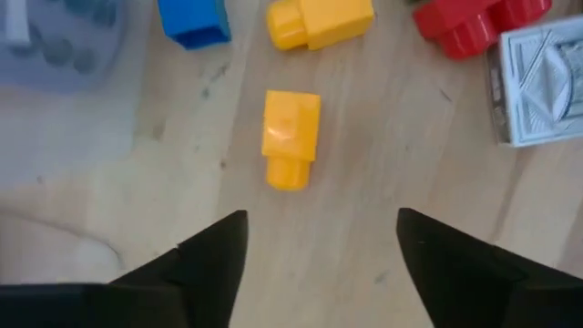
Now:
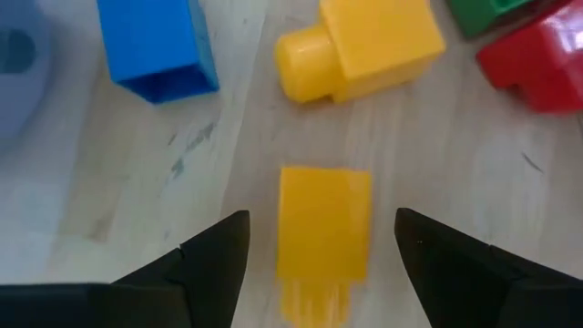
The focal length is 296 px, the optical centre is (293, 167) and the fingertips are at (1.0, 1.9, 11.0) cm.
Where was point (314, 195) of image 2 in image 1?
[284, 108]
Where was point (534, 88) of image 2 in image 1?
[442, 41]
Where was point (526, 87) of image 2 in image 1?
[439, 40]
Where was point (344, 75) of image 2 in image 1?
[307, 31]
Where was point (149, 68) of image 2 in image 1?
[187, 27]
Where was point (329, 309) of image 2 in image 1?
[295, 174]
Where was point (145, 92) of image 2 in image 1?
[183, 41]
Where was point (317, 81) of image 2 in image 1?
[291, 35]
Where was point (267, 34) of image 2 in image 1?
out of view
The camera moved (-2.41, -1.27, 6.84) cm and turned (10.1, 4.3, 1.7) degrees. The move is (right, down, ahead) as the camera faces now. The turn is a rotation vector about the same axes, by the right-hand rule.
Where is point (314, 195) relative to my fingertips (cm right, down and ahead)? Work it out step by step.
Match in image 1: (284, 108)
Lens distortion: small
Without the rotation = (284, 108) rotated by (-10.1, -4.3, -1.7) degrees = (261, 161)
Shift in x = 261 − 314 = -53 px
Pixels from centre = 261 − 293 = -32 px
Depth = (focal length × move right − pixels from centre × move ahead) / shift = (296 × (-2.41) − (-32) × 6.84) / (-53) = (-713.36 − (-218.88)) / (-53) = -494.48 / (-53) = 9.3 cm
Right of the camera = (x − centre x) × depth / focal length = (314 − 293) × 9.3 / 296 = 0.7 cm
Down from the camera = (y − centre y) × depth / focal length = (195 − 167) × 9.3 / 296 = 0.9 cm
Offset = (right, down, depth) − fingertips = (0.7, 0.9, 9.3) − (1.0, 1.9, 11.0) = (-0.3, -1.0, -1.7) cm
If I closed now, would that point be between the fingertips? maybe
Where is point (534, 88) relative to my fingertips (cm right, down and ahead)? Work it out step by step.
Match in image 1: (442, 41)
Lens distortion: small
Without the rotation = (442, 41) rotated by (-10.1, -4.3, -1.7) degrees = (405, 98)
Shift in x = 405 − 534 = -129 px
Pixels from centre = 405 − 293 = 112 px
Depth = (focal length × move right − pixels from centre × move ahead) / shift = (296 × (-2.41) − 112 × 6.84) / (-129) = (-713.36 − 766.08) / (-129) = -1479.44 / (-129) = 11.5 cm
Right of the camera = (x − centre x) × depth / focal length = (534 − 293) × 11.5 / 296 = 9.4 cm
Down from the camera = (y − centre y) × depth / focal length = (88 − 167) × 11.5 / 296 = -3.1 cm
Offset = (right, down, depth) − fingertips = (9.4, -3.1, 11.5) − (1.0, 1.9, 11.0) = (8.4, -5.0, 0.5) cm
If I closed now, would that point be between the fingertips? no
